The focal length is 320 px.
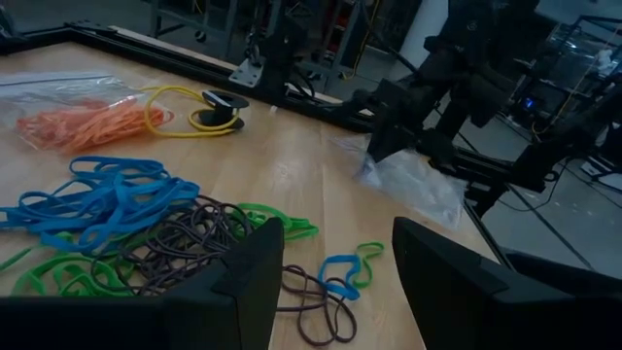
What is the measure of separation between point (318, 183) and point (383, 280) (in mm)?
162

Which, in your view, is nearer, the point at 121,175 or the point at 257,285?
the point at 257,285

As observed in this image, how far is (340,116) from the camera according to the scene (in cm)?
62.5

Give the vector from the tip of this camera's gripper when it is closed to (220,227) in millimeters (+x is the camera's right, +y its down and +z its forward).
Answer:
(-93, 26, 170)

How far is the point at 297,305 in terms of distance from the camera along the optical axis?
25.6 cm

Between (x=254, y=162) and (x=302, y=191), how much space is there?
7.6cm

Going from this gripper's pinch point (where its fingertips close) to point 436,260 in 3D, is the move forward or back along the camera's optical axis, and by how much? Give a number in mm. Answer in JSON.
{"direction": "back", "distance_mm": 33}

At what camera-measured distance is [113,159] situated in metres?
0.32

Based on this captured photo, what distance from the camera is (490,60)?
17.09 inches

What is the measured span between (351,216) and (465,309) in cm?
32.2

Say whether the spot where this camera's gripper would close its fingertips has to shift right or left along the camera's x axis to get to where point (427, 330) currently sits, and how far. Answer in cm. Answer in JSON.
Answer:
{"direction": "right", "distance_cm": 2.0}

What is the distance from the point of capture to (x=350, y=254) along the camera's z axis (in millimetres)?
329

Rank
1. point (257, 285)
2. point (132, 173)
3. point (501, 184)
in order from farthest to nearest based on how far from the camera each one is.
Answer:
1. point (501, 184)
2. point (132, 173)
3. point (257, 285)

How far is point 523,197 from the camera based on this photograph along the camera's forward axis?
270.9 cm

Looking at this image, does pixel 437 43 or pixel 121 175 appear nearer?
pixel 121 175

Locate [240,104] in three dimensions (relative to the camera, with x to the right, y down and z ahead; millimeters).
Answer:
(-105, -106, 455)

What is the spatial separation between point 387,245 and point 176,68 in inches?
19.31

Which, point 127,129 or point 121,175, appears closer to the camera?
point 121,175

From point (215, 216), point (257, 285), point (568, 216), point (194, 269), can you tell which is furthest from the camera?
point (568, 216)

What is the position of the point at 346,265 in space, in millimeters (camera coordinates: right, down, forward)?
(33, 87, 312)

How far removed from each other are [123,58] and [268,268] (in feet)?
2.07

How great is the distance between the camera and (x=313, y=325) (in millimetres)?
246

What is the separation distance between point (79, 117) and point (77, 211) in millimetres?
142

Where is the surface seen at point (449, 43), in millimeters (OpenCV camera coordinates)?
(195, -192, 446)

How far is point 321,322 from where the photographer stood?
0.25m

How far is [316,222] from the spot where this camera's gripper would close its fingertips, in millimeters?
248

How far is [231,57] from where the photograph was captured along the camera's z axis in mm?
3027
